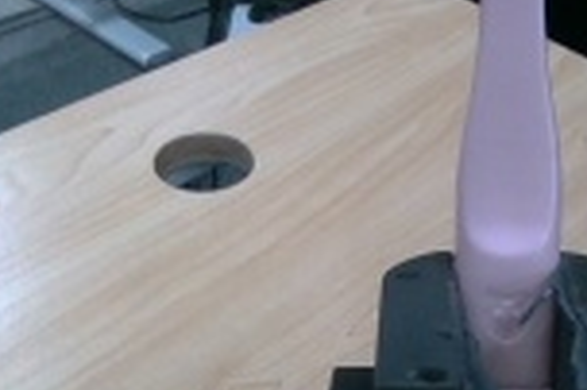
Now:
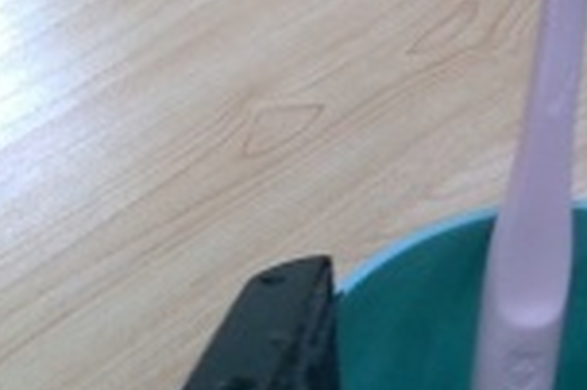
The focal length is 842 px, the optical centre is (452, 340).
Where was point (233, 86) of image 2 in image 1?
[208, 367]
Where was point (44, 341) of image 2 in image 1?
out of view
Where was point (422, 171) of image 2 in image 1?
out of view
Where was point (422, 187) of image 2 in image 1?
out of view
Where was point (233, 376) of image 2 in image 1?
on the gripper
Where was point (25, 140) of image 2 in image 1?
out of view
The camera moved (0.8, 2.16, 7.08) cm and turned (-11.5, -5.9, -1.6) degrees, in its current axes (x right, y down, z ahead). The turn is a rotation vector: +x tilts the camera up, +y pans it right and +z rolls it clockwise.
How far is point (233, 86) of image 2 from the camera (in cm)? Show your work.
Match in image 1: (208, 367)
Lens distortion: small
With the camera's turn undone = (208, 367) rotated by (11.5, 5.9, 1.6) degrees = (299, 192)
Parallax in y = 192 - 86 = 106 px
Pixels from centre = 192 - 340 = -148 px
Depth = (focal length * move down - pixels from centre * move ahead) / parallax = (842 * 2.16 - (-148) * 7.08) / 106 = (1818.72 - (-1047.84)) / 106 = 2866.56 / 106 = 27.0 cm
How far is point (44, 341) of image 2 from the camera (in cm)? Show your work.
Match in image 1: out of view, so can't triangulate
Estimated depth: about 21.8 cm
